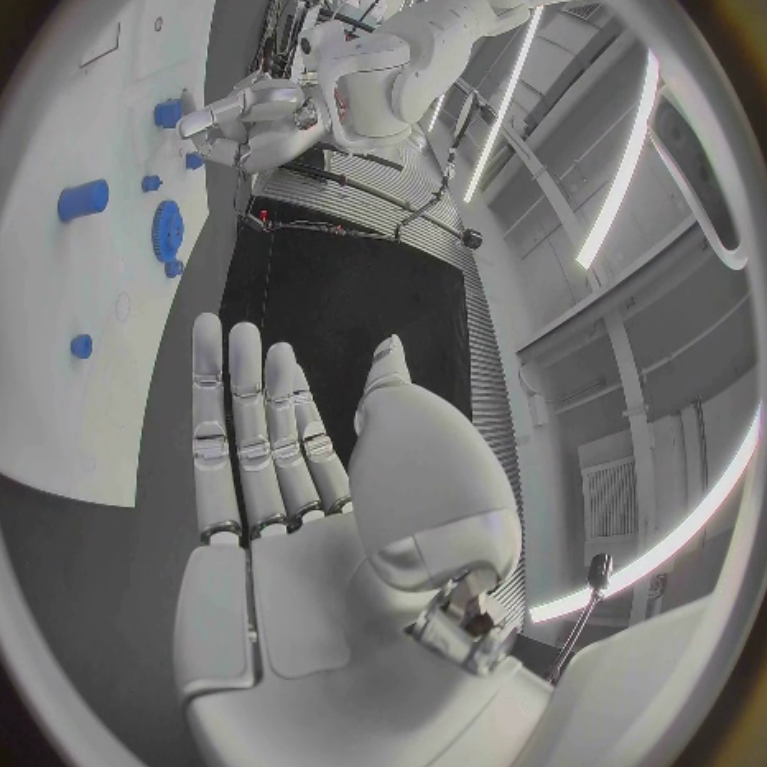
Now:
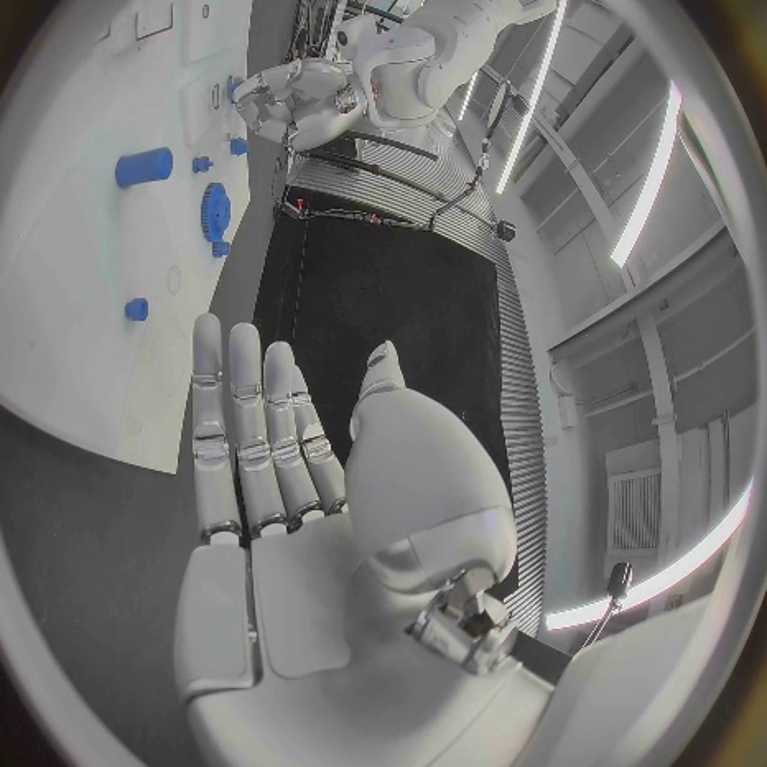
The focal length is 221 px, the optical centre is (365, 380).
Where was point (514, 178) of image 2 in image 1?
[482, 187]
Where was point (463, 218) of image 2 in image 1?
[429, 226]
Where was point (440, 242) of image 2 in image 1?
[407, 252]
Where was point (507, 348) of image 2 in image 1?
[476, 352]
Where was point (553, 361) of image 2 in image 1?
[522, 362]
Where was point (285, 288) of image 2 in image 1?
[250, 303]
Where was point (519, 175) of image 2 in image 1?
[487, 184]
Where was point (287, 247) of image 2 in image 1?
[252, 260]
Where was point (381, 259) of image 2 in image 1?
[347, 270]
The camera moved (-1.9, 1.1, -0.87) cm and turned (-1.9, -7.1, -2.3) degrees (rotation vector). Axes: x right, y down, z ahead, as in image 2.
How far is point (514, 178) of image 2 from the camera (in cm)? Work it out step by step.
In image 1: (482, 187)
Lens distortion: too large to triangulate
Depth by eye ≈ 235.9 cm
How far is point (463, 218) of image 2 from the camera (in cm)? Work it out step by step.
In image 1: (429, 226)
Lens distortion: too large to triangulate
Depth by eye ≈ 146.0 cm
